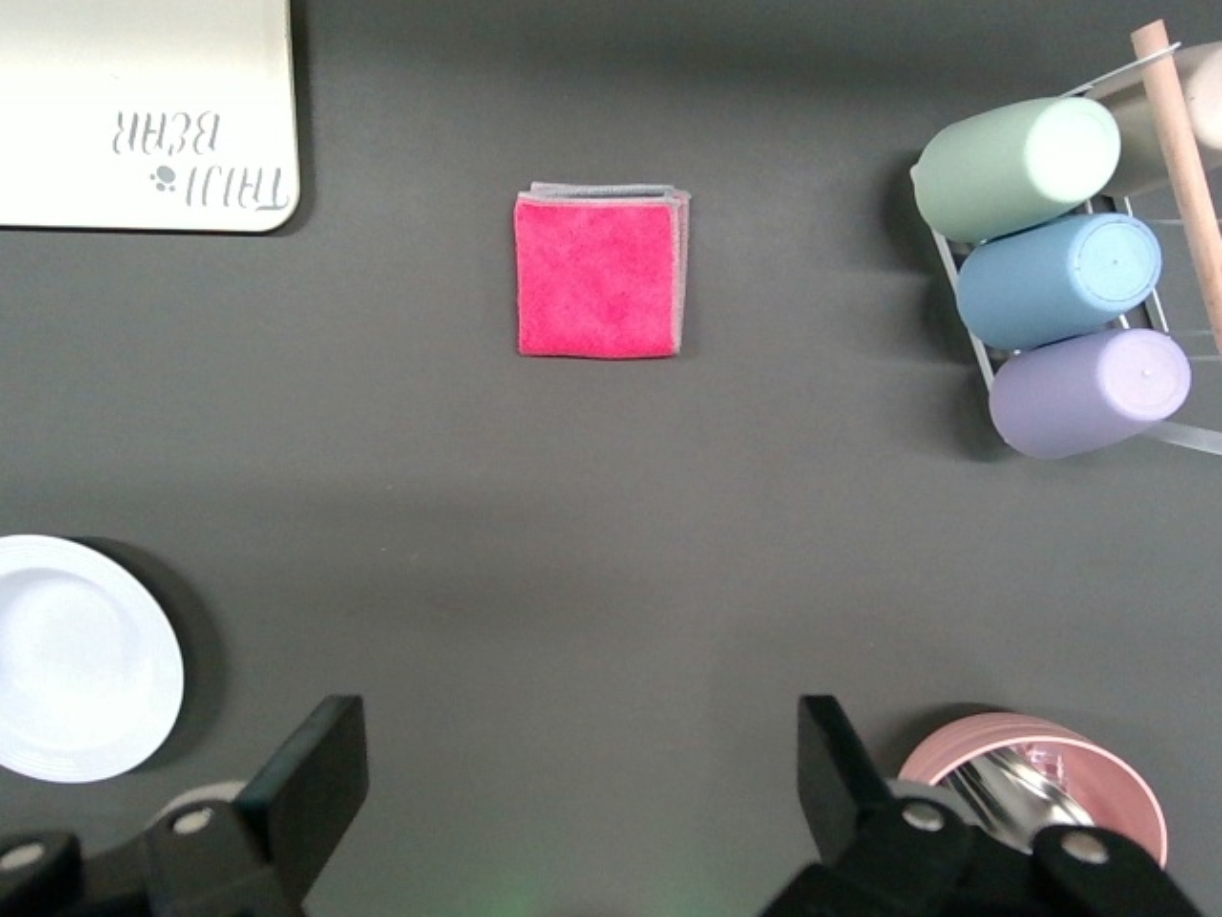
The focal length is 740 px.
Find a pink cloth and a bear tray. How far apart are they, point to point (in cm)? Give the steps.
Pink cloth: pixel (596, 274), depth ≈ 54.1 cm
Bear tray: pixel (144, 115), depth ≈ 54.8 cm
Offset in the image plane ≈ 36.0 cm
Depth offset = 54.8 − 54.1 = 0.7 cm
Straight-line distance = √(offset in the image plane² + depth offset²) = √(36.0² + 0.7²) = 36.0 cm
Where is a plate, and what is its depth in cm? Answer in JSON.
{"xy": [77, 660], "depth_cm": 63.3}
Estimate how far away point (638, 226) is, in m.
0.53
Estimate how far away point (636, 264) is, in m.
0.54
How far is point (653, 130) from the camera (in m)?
0.53
